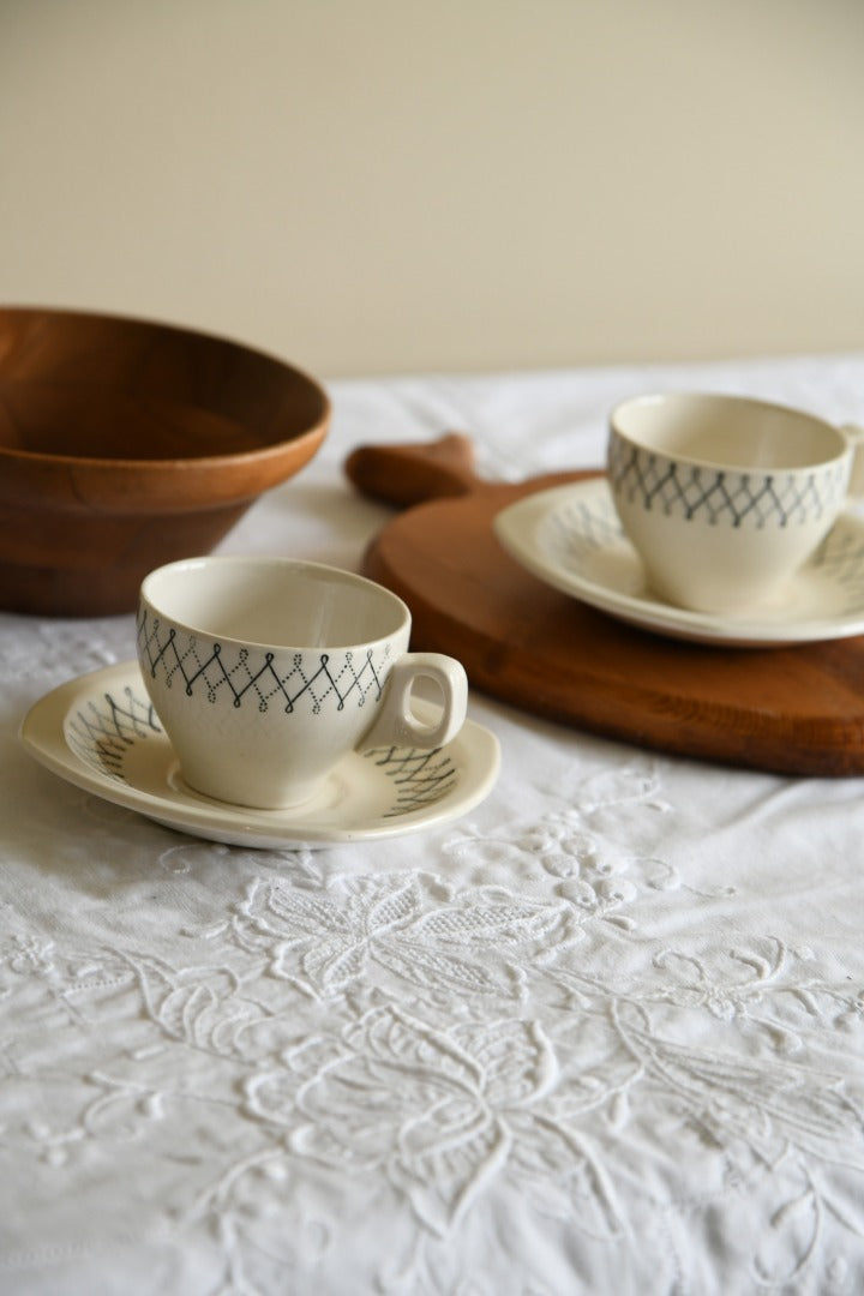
Q1. Distance of the teacup handle seen at [401, 706] from the lens?
A: 0.664m
B: 0.376m
A1. A: 0.664m

Q2. Distance of the teacup rim seen at [276, 564] from the lens?
A: 1.128m
B: 0.431m
C: 0.697m
D: 0.267m
A2. C: 0.697m

Q3. Distance of the surface at [793, 693] from the lens?
A: 3.537m
B: 2.132m
C: 0.775m
D: 1.285m
A3. C: 0.775m

Q4. Distance of the white saucer seen at [153, 783] from the lens?
A: 0.674m
B: 0.961m
A4. A: 0.674m

Q5. Distance of the cup and saucer set seen at [270, 713] from the lens?
A: 0.637m
B: 0.420m
A5. A: 0.637m

Q6. Distance of the surface at [346, 1014] from the lens?
A: 0.594m
B: 0.373m
A6. A: 0.594m

